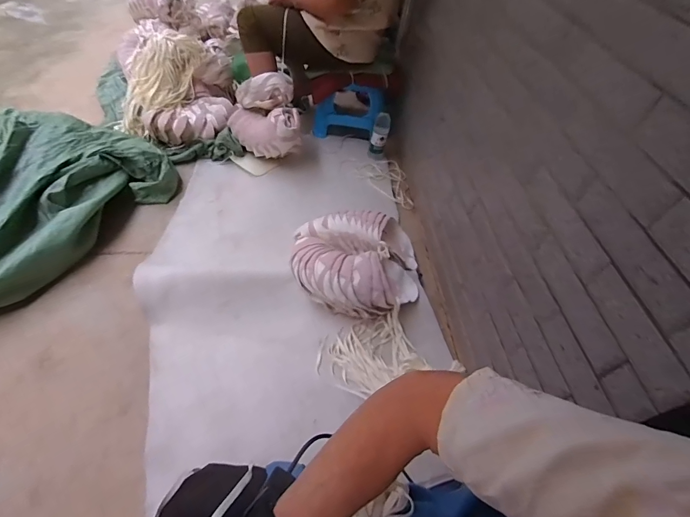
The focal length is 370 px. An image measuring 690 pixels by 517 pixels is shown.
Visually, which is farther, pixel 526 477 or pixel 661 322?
pixel 661 322

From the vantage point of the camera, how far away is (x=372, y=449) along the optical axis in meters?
0.315

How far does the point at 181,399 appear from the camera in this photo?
34.86 inches

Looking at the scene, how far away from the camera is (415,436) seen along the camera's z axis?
12.26 inches

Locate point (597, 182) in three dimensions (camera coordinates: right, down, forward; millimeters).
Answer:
(394, -119, 575)

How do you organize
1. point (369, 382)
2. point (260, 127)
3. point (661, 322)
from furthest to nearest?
point (260, 127) → point (369, 382) → point (661, 322)

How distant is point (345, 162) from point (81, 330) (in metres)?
1.076

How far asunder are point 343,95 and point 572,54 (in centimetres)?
144.3

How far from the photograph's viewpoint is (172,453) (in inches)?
32.02

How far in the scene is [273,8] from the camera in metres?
1.279

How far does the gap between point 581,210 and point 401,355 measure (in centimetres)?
57.0

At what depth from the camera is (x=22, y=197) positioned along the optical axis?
105.9 cm

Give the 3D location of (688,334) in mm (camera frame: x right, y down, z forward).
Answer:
(400, 88, 429)

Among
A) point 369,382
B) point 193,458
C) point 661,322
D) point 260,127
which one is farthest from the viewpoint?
point 260,127

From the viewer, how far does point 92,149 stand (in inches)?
48.36

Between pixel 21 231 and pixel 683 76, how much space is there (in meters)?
1.437

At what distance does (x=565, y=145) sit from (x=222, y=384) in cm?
91.0

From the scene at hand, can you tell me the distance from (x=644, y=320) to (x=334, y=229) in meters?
0.777

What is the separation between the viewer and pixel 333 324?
1.038 metres

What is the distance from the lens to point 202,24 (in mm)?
1865

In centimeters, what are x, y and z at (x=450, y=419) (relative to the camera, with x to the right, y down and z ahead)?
(8.2, 12.6, 28.8)

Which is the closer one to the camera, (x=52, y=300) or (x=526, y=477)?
(x=526, y=477)
